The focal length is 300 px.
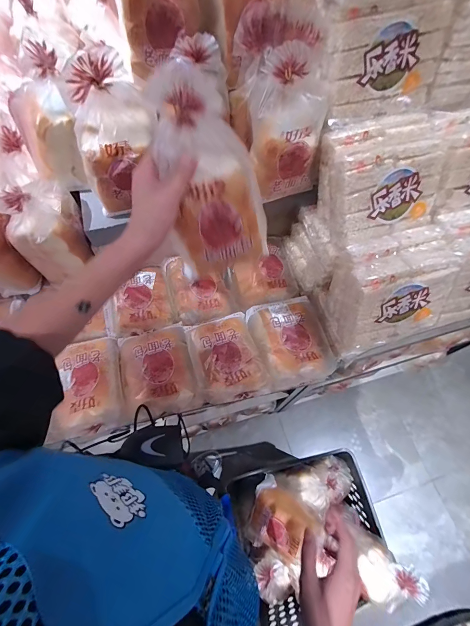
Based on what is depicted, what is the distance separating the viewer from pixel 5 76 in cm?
80.1

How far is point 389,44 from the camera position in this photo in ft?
1.656

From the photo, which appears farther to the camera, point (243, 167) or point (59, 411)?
point (59, 411)

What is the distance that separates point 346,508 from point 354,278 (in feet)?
2.811

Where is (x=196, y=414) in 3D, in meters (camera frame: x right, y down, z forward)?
(-0.130, 0.344, 1.012)

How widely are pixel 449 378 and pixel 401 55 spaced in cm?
164.7

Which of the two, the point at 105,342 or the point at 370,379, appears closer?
the point at 105,342

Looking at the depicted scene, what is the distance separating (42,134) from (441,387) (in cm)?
198.4

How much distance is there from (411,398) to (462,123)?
1309 millimetres

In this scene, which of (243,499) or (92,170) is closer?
(92,170)

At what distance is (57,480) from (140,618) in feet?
0.349

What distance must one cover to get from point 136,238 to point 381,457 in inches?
60.49

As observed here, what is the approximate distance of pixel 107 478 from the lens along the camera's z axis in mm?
273

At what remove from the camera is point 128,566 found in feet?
0.692

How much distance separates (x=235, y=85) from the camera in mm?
581

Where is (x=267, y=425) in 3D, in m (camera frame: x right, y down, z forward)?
(0.161, 0.557, 1.470)

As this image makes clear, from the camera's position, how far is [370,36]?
1.622 ft

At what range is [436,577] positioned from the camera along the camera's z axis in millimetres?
1218

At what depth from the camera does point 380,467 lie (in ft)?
4.623

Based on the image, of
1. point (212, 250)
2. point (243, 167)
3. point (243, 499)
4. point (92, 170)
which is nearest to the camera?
point (243, 167)

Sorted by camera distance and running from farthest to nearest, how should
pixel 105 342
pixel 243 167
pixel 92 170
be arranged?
pixel 105 342 → pixel 92 170 → pixel 243 167

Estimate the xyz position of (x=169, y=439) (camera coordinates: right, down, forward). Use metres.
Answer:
(-0.111, 0.212, 0.500)

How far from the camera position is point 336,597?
37.9 centimetres
